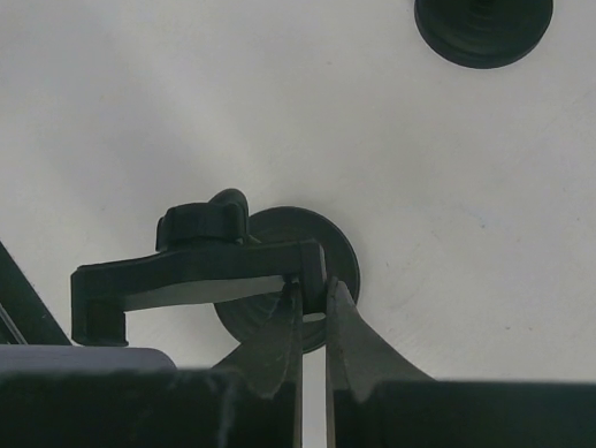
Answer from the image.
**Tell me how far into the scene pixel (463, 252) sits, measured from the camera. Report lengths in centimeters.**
33.6 centimeters

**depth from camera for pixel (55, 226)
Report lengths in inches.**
14.9 inches

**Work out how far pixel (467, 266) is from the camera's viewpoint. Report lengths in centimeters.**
33.3 centimeters

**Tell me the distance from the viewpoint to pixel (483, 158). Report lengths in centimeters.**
35.2 centimeters

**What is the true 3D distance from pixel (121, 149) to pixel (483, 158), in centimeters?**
30.0 centimeters

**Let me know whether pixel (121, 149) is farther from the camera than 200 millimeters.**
yep

